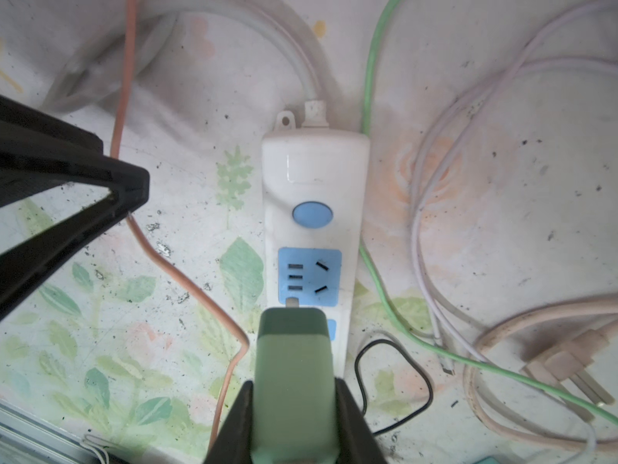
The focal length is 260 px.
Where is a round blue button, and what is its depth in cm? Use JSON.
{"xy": [313, 215], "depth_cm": 13.0}
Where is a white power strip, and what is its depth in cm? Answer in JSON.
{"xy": [315, 160], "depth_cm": 12.1}
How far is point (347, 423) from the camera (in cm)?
7.0
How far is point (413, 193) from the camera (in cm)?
15.0
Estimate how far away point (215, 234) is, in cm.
17.0
